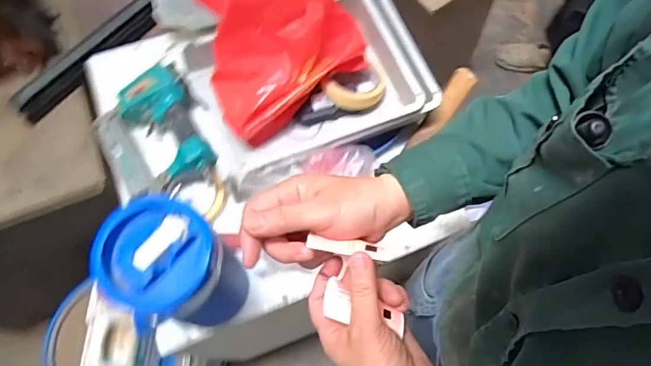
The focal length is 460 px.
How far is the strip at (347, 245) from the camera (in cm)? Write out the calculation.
Opposite edges: (305, 242), (380, 250)
Actual size ~ 6.0 cm
Size in pixels = sqrt((380 - 305)**2 + (250 - 242)**2) = 75 px
Distance = focal length * actual size / size in pixels = 460 * 6.0 / 75 = 36.8 cm
